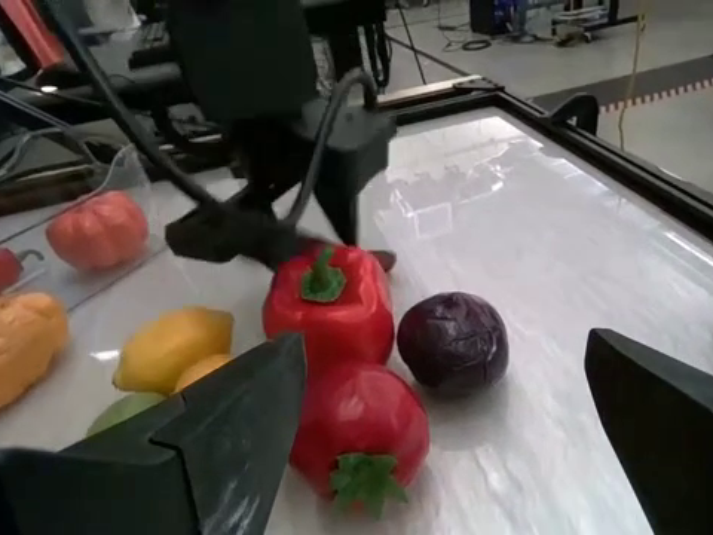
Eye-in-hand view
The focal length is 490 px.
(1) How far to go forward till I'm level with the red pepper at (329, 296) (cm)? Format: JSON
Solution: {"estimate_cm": 15.1}
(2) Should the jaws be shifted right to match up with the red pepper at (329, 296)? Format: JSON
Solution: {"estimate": false}
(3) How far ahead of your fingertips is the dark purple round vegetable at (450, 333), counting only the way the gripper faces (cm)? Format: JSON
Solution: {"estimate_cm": 13.8}
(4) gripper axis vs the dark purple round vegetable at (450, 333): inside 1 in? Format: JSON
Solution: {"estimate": false}
